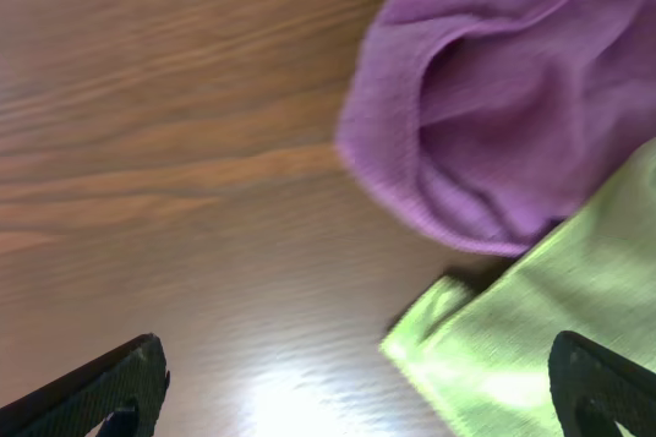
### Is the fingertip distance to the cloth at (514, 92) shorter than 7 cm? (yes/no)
No.

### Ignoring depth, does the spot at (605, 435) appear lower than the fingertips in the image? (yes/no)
Yes.

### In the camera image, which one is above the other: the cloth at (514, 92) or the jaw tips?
The cloth at (514, 92).

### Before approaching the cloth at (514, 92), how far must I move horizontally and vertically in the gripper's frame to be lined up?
Right: 6.5 cm, up: 5.1 cm.

